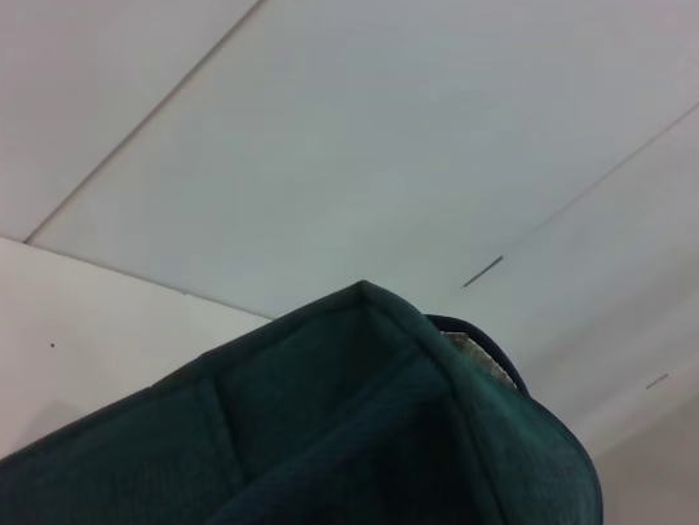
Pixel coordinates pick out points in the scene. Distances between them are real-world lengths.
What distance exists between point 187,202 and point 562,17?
0.794ft

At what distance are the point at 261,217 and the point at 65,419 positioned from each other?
0.18m

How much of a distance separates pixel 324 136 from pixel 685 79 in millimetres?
288

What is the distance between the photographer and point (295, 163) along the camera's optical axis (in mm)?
464

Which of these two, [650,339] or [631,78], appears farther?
[650,339]

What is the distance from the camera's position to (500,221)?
2.054ft

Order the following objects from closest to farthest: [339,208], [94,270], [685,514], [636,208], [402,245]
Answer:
1. [94,270]
2. [339,208]
3. [402,245]
4. [636,208]
5. [685,514]

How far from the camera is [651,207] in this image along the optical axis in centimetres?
73.0

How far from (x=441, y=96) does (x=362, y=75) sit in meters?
0.06

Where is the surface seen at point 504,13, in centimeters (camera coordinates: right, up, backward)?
(8.5, 13.7, -44.2)

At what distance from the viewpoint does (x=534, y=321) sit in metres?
0.83

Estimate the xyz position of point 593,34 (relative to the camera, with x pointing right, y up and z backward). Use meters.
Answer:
(0.149, 0.139, -0.490)

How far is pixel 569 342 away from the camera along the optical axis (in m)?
0.94

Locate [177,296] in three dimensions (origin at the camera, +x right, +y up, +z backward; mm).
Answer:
(-112, -22, -512)

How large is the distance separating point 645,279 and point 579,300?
91 millimetres

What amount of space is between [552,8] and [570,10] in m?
0.01

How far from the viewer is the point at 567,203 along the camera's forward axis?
652 millimetres

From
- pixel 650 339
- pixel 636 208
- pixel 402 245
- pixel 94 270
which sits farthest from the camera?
pixel 650 339

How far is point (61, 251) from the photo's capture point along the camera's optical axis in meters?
0.44

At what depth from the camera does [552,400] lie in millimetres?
1100

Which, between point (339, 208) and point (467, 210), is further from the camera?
point (467, 210)

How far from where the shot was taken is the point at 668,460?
5.027 ft

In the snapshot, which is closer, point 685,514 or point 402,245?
point 402,245
